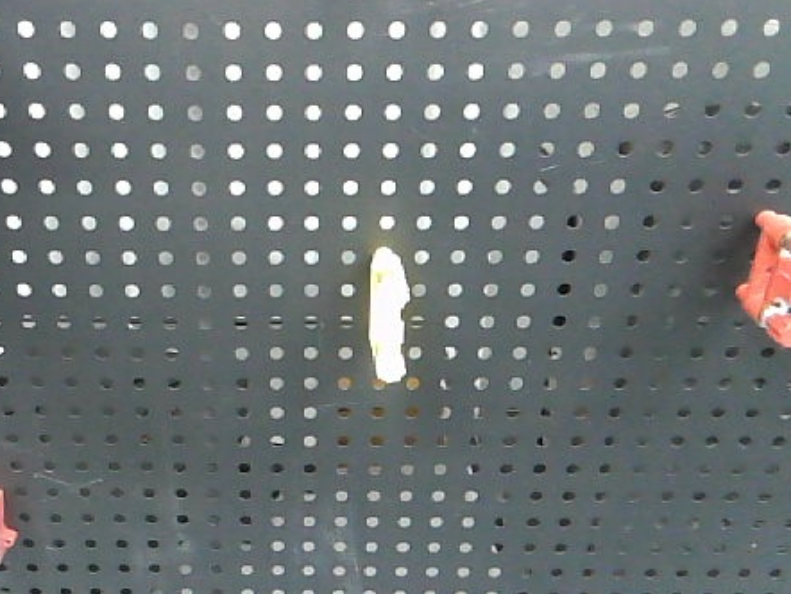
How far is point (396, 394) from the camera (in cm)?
41.1
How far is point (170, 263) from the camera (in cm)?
38.3
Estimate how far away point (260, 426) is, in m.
0.417
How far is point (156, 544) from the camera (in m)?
0.448
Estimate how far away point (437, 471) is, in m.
0.426
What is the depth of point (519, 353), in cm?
39.8
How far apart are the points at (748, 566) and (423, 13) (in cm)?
32.6
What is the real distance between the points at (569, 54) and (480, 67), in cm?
3.5
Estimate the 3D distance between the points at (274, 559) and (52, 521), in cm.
11.4
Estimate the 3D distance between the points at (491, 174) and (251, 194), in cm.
10.0
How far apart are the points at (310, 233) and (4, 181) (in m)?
0.130
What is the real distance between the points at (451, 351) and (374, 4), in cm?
15.4
